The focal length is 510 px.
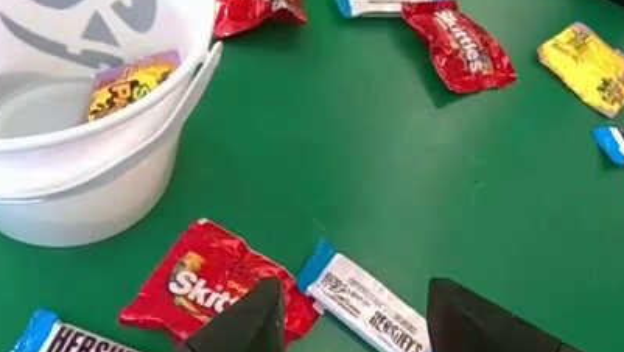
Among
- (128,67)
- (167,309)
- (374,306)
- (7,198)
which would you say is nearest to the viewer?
(7,198)

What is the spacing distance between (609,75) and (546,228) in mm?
164

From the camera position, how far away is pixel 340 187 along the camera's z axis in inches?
12.15

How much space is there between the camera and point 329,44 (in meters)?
0.37

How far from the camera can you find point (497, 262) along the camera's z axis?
0.30 meters

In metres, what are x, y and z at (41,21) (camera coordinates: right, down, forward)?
(-0.144, -0.082, 0.274)

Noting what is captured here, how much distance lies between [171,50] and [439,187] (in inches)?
7.06

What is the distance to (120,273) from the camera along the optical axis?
0.26 meters

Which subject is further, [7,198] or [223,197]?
[223,197]

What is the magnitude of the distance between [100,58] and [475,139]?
0.24 metres

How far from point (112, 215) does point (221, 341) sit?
0.614 ft

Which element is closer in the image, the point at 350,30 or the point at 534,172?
the point at 534,172

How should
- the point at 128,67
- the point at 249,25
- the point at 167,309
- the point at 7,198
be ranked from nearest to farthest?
the point at 7,198 < the point at 167,309 < the point at 128,67 < the point at 249,25

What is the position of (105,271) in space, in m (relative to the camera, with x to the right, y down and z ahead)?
(-0.106, 0.049, 0.254)

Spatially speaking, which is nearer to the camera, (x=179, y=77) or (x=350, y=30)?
(x=179, y=77)

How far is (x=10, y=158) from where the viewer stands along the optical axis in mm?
162

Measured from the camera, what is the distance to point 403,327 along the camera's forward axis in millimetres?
261

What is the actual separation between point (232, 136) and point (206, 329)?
0.792 ft

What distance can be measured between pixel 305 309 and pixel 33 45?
207mm

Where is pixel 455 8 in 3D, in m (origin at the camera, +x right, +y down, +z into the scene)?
(0.113, -0.132, 0.409)

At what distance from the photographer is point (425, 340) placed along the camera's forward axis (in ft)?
0.85

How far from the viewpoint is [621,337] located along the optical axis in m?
0.29

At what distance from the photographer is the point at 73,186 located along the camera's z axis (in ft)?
0.59
